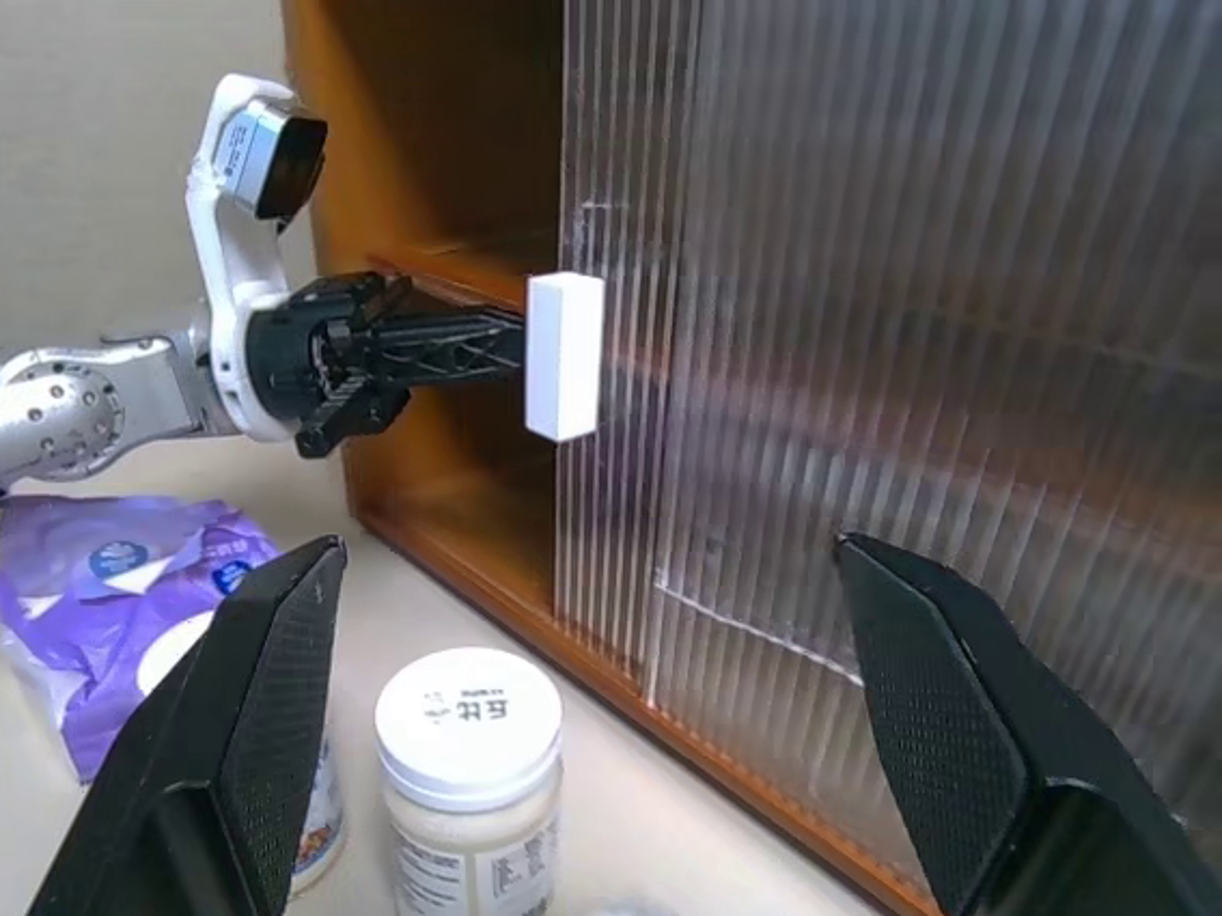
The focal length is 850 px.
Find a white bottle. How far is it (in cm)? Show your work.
Location: (468, 720)
Opposite edges: (384, 790), (559, 790)
Apparent size = 559 - 384 = 175 px
Real size: about 4.5 cm
Depth = focal length * real size / apparent size = 850 * 4.5 / 175 = 21.9 cm
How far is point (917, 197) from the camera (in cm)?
18.2
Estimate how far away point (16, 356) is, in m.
0.326
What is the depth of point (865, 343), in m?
0.202
